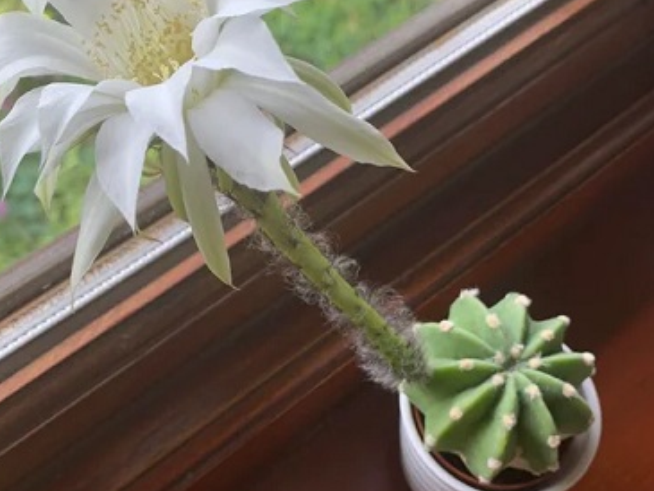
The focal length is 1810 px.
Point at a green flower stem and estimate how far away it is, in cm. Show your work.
Pixel: (328, 280)
Edge pixels: (230, 178), (420, 375)
Size in pixels = sqrt((420 - 230)^2 + (375 - 178)^2) = 274 px
True size ≈ 8.8 cm
Depth = focal length * true size / size in pixels = 1810 * 8.8 / 274 = 58.1 cm
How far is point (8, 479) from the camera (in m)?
0.694
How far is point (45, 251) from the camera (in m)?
0.702
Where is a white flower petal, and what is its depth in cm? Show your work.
Pixel: (321, 120)
Edge pixels: (240, 79), (407, 165)
Size in pixels = sqrt((407 - 240)^2 + (165 - 79)^2) = 188 px
True size ≈ 5.4 cm
Depth = focal length * true size / size in pixels = 1810 * 5.4 / 188 = 52.0 cm
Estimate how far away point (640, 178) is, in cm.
83.9
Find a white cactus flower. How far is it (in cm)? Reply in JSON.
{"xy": [171, 47], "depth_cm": 54.8}
